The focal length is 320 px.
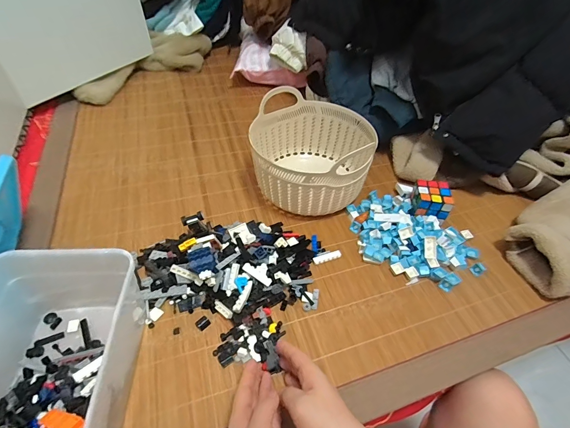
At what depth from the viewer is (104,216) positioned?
1.938 ft

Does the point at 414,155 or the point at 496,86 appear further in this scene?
the point at 414,155

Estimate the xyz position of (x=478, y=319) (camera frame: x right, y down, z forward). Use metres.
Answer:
(0.294, 0.160, 0.465)

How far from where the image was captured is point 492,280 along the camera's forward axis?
50.3 centimetres

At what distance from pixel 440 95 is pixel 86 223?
683 millimetres

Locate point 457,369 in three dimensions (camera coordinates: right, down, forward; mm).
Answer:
(236, 212, 421)

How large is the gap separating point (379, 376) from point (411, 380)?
0.04 metres

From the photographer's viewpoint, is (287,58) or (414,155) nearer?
(414,155)

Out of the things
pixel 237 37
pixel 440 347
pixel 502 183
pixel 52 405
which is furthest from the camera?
pixel 237 37

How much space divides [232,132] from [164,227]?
0.999 feet

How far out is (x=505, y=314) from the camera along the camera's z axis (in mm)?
470

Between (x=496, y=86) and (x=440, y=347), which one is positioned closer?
(x=440, y=347)

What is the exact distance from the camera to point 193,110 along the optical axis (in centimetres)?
83.8

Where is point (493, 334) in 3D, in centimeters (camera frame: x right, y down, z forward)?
(30.5, 17.5, 44.6)

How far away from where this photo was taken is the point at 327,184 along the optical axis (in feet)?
1.68

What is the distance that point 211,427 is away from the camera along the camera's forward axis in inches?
14.90

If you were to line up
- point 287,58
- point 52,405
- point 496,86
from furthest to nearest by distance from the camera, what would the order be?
point 287,58, point 496,86, point 52,405

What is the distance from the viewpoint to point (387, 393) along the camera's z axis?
1.321ft

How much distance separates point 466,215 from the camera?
0.62 m

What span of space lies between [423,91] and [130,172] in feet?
1.98

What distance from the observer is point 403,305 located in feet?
1.58

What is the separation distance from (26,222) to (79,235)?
9.3 centimetres

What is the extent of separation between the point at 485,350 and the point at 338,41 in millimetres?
657
